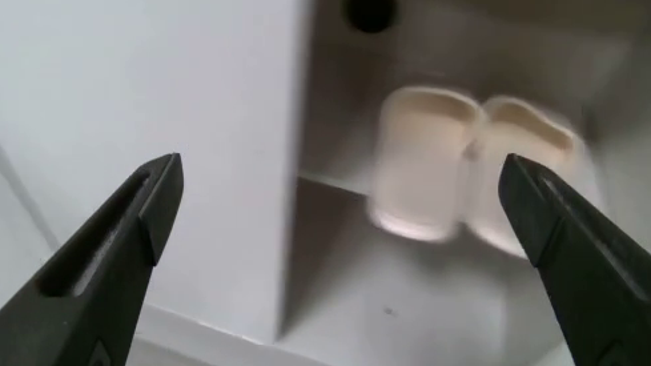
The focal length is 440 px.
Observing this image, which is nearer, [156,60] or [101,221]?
[101,221]

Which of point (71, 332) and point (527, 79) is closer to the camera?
point (71, 332)

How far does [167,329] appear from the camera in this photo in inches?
24.73

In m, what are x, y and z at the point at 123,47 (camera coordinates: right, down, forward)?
(-0.126, -0.085, 0.265)

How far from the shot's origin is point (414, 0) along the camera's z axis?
46.9 centimetres

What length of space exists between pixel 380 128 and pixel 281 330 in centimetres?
25.4

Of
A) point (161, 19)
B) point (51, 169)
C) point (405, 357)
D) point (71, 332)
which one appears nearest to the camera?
point (71, 332)

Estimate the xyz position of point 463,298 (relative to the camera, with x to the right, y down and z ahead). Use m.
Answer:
(0.180, 0.151, 0.565)

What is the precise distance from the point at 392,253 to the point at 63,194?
40.3 cm

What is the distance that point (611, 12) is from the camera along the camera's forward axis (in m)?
0.42

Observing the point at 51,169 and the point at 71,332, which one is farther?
the point at 51,169

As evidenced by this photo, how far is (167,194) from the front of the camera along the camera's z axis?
11.2 centimetres

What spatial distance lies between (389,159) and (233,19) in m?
0.20

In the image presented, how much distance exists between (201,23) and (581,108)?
1.405 feet

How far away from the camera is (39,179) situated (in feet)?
1.29

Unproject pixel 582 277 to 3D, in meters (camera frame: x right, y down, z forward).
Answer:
(0.054, 0.020, 0.091)

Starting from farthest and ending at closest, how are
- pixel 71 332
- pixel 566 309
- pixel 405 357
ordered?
pixel 405 357
pixel 566 309
pixel 71 332

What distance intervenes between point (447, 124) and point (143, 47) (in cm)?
28.2

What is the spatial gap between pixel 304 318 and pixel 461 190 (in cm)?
27.3

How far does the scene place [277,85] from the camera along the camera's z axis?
0.26m

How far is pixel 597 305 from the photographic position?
0.282 ft

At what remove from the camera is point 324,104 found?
1.507 feet

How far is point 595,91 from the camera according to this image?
1.519ft
